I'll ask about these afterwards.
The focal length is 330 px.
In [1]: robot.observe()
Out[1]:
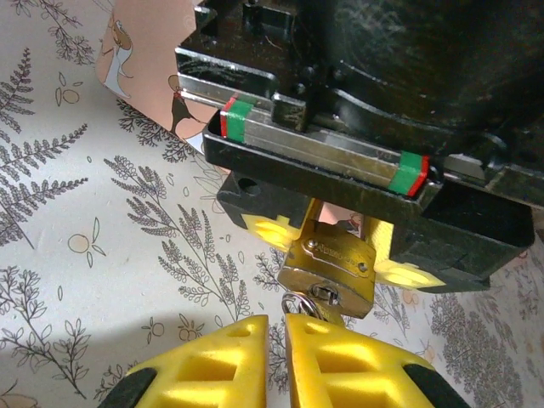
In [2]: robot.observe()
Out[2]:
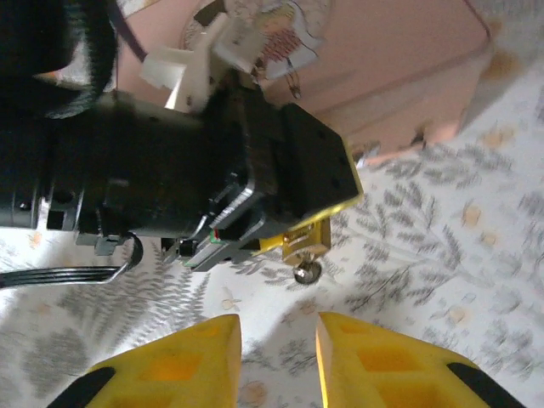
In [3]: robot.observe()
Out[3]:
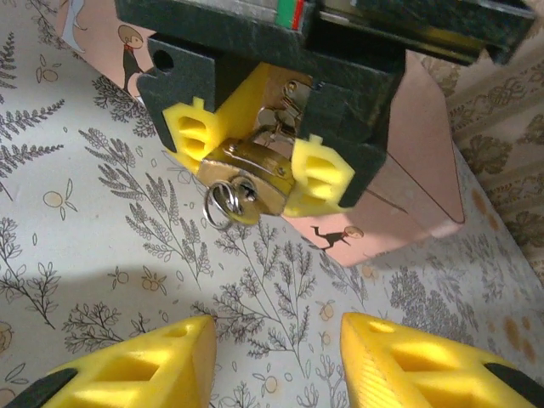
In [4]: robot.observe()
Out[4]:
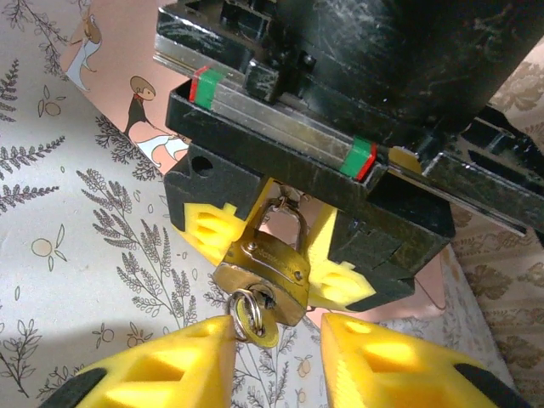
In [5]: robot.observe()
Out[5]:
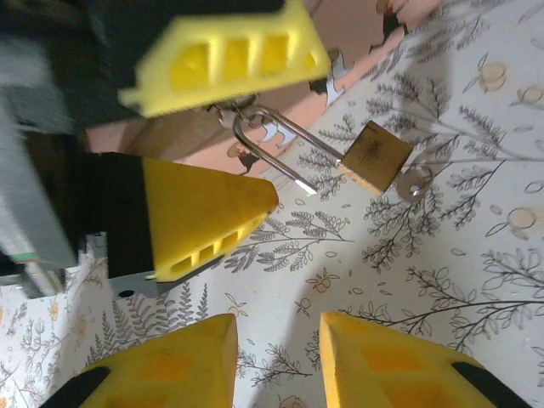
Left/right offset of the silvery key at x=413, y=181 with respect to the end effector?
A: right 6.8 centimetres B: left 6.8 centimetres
A: right 6.8 centimetres
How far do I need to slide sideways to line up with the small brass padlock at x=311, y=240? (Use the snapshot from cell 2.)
Right 1.8 centimetres.
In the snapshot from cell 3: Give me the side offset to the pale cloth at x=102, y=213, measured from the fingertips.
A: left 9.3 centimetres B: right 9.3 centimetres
A: left 9.3 centimetres
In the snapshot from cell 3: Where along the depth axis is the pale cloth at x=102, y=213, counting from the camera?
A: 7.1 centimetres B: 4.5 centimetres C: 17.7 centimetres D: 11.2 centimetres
C: 17.7 centimetres
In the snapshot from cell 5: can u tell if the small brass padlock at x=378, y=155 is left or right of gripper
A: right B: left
A: right
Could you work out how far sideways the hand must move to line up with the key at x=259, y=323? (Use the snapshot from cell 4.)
Left 0.5 centimetres.
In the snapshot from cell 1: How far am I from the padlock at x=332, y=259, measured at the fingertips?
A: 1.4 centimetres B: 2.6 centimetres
B: 2.6 centimetres
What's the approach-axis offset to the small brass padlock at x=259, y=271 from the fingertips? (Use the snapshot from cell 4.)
1.1 centimetres.
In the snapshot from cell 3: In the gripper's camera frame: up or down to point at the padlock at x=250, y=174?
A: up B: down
A: up
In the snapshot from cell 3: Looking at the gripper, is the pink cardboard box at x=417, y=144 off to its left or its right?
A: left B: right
B: right
